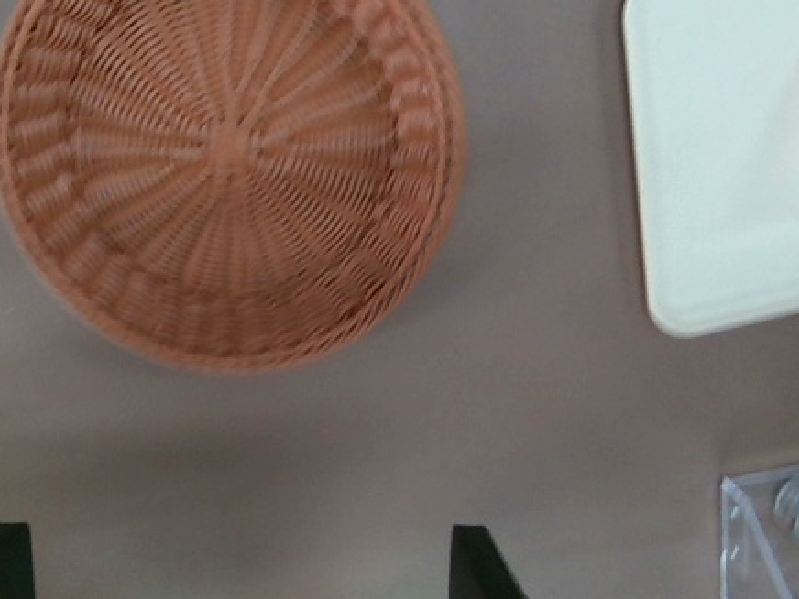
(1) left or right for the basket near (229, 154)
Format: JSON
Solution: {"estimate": "left"}
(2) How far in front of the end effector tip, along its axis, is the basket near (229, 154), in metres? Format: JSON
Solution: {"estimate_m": 0.34}
